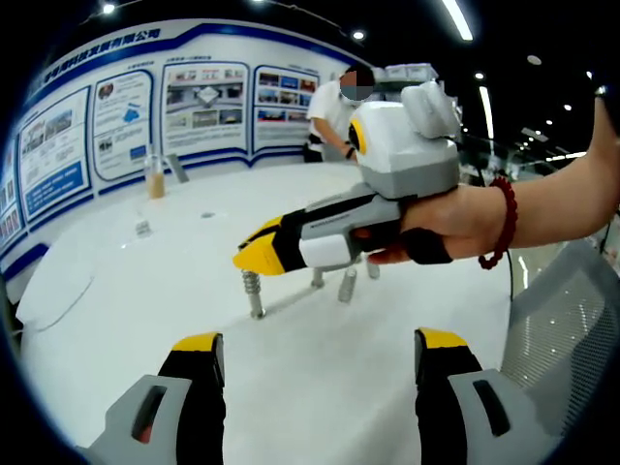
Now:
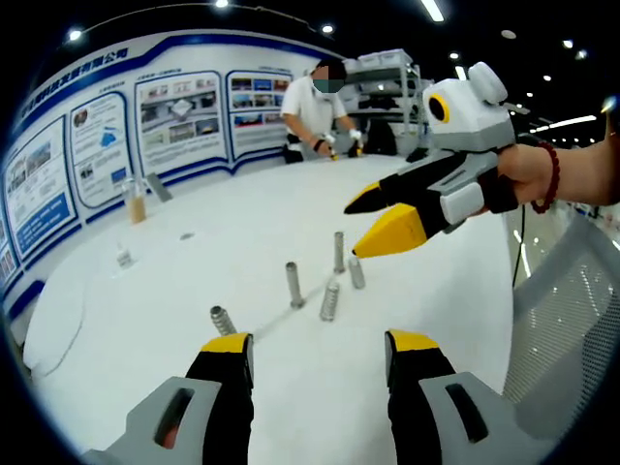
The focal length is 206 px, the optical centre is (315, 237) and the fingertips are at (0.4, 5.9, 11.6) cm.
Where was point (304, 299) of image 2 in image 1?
[324, 281]
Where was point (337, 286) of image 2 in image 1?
[355, 273]
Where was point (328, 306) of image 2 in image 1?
[346, 290]
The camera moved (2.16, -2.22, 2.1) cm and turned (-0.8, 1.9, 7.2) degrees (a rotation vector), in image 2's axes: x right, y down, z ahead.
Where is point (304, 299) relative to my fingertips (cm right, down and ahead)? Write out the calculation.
Match in image 1: (324, 281)
Lens distortion: too large to triangulate
Depth by eye ≈ 23.9 cm
Right of the camera ≈ -1.3 cm
Down from the camera ≈ 7.5 cm
From the fingertips = (right, down, depth) - fingertips = (-1.3, 7.5, 23.9) - (0.4, 5.9, 11.6) = (-1.7, 1.6, 12.3) cm
Is that point where the fingertips would close? no
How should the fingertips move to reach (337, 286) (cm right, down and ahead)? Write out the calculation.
Match in image 1: (355, 273)
Lens distortion: small
Corrected for the turn = (355, 273) rotated by (0.8, -1.9, -7.2) degrees = (352, 265)
Parallax in y = 265 - 286 = -21 px
Pixels from centre = 265 - 237 = 28 px
Depth = (focal length * move down - pixels from centre * move ahead) / parallax = (206 * (-2.22) - 28 * 2.1) / (-21) = (-457.32 - 58.8) / (-21) = -516.12 / (-21) = 24.6 cm
Right of the camera ≈ 2.8 cm
Down from the camera ≈ 6.0 cm
From the fingertips = (right, down, depth) - fingertips = (2.8, 6.0, 24.6) - (0.4, 5.9, 11.6) = (2.4, 0.1, 13.0) cm
Is that point where the fingertips would close? no
